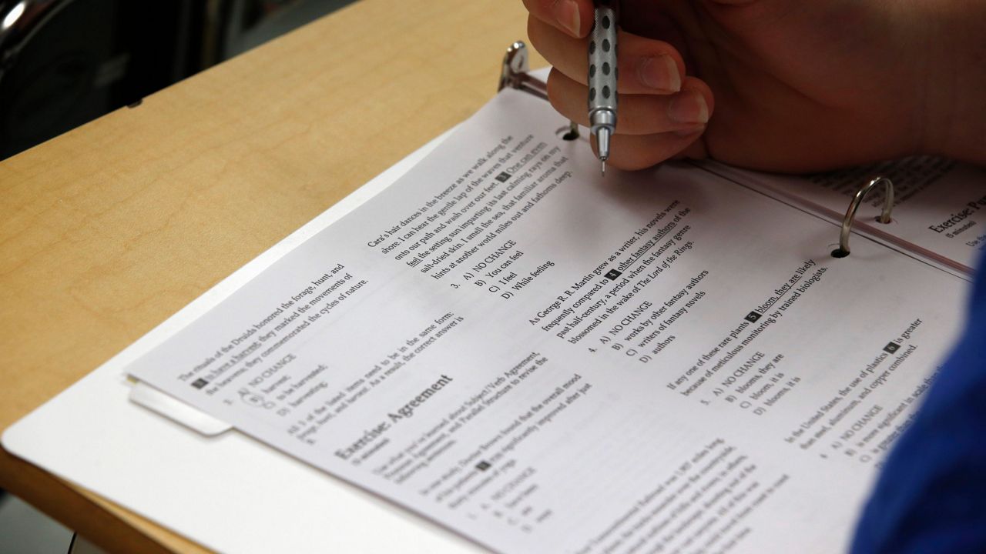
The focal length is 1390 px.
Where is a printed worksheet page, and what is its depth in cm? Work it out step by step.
Position in the image: (579, 351)
Edges: (135, 363), (934, 368)
Apparent size = √((934 - 135)² + (368 - 363)²) = 799 px
Physical size ≈ 17.6 cm
Depth = focal length · physical size / apparent size = 1390 · 17.6 / 799 = 30.6 cm
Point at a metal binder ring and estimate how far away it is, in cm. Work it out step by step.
Position in the image: (856, 206)
Edges: (832, 255), (890, 179)
Apparent size = √((890 - 832)² + (255 - 179)²) = 96 px
Physical size ≈ 2.3 cm
Depth = focal length · physical size / apparent size = 1390 · 2.3 / 96 = 33.3 cm
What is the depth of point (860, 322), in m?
0.31
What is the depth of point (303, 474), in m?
0.28
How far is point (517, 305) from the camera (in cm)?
31.7
